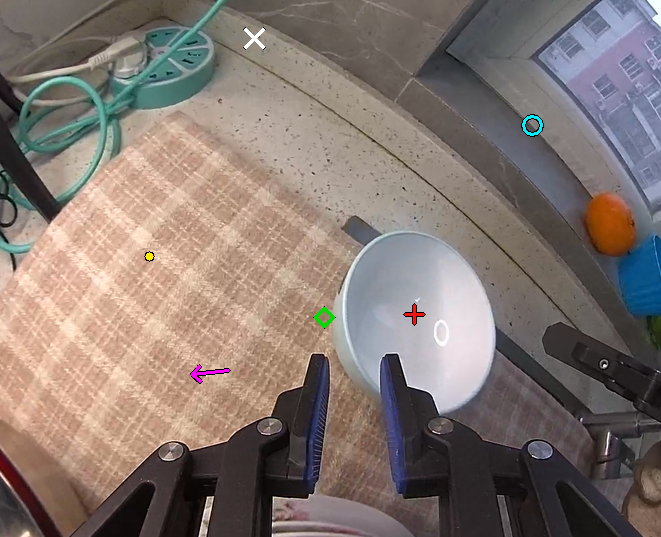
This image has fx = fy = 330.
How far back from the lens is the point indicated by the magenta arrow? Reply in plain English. The point indicated by the magenta arrow appears at a camera distance of 17.9 centimetres.
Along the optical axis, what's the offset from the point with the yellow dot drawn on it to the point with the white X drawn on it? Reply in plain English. The point with the white X drawn on it sits deeper in the scene than the point with the yellow dot drawn on it, by 9.8 centimetres.
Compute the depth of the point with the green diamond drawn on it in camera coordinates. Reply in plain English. The point with the green diamond drawn on it sits 22.0 centimetres from the camera.
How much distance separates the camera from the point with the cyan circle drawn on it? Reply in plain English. The camera depth at the point with the cyan circle drawn on it is 32.2 centimetres.
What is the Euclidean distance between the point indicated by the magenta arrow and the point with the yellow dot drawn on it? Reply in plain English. The segment joining the point indicated by the magenta arrow and the point with the yellow dot drawn on it has a length of 8.1 centimetres.
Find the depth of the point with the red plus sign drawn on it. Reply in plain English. In this image, the depth of the point with the red plus sign drawn on it is roughly 20.6 centimetres.
